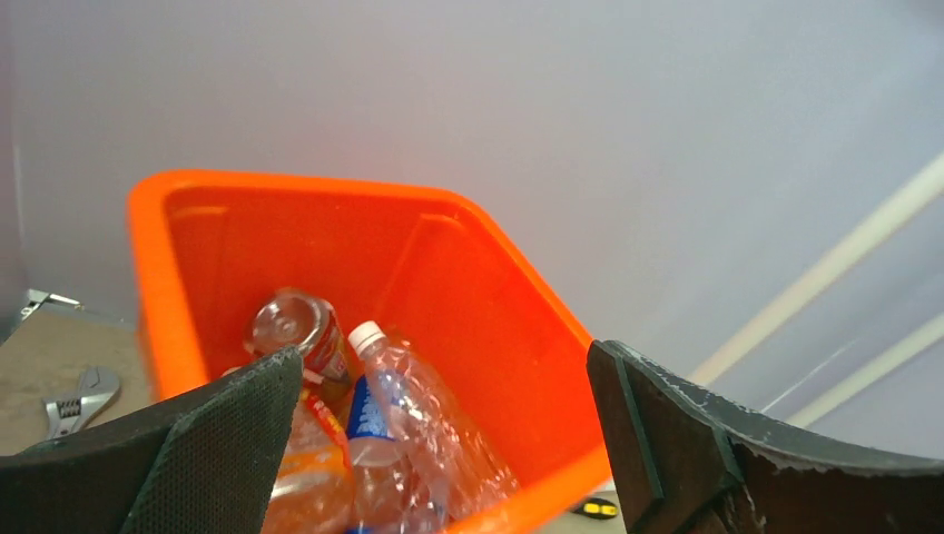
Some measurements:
- Tool tip moves 1 cm along its heading. Still short of the bottle at column 313, row 490 afterwards? (yes/no)
- Yes.
- Relative to my gripper, is the bin at column 394, row 249 on the left or the right?
- Left.
- How far past the fingertips, in the pointing direction, is the bin at column 394, row 249? Answer in cm.
- 25.7 cm.
- Estimate the left/right move needed to align the gripper with the bottle at column 313, row 490. Answer in cm.
- Left 10.1 cm.
